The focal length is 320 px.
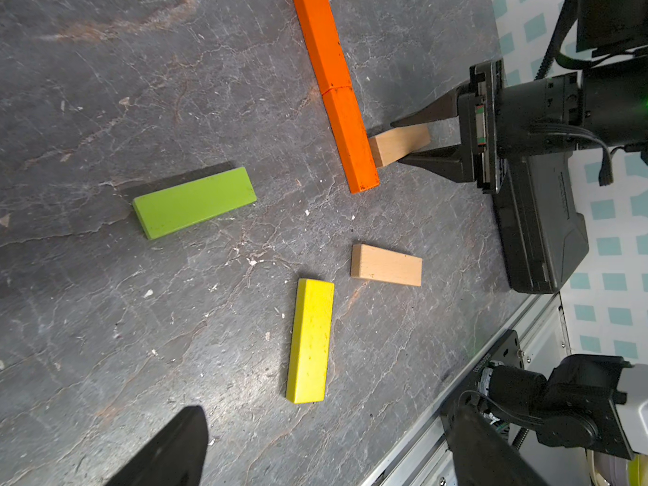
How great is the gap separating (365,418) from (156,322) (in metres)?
0.20

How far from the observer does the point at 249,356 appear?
0.760ft

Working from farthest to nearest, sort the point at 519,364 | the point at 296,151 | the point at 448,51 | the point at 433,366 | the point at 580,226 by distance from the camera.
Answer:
the point at 580,226, the point at 519,364, the point at 448,51, the point at 433,366, the point at 296,151

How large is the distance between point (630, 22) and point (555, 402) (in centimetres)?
32.2

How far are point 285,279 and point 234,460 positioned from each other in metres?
0.12

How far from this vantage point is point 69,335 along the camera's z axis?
0.17 meters

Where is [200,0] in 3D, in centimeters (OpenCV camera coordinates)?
(-8.9, -16.4, 23.0)

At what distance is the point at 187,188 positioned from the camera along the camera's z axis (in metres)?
0.20

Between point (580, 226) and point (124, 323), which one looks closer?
point (124, 323)

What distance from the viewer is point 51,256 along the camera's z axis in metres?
0.17

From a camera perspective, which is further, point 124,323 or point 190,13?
point 190,13

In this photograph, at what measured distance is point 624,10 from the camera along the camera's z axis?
0.20 metres

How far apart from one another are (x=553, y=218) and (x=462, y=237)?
15.2 cm

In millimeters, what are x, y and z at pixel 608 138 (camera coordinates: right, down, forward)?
(209, -72, 230)

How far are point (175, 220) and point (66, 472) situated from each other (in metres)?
0.14

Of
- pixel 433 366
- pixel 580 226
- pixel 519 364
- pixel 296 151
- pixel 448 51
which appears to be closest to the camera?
pixel 296 151

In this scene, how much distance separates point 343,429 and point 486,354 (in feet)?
0.83

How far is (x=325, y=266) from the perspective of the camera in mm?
279

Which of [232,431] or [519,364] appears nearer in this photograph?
[232,431]

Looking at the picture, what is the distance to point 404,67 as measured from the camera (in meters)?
0.37

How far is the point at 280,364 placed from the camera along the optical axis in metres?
0.25

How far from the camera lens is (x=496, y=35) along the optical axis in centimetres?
52.7

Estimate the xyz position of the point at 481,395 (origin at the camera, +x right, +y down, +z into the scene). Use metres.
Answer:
(0.196, 0.177, 0.388)
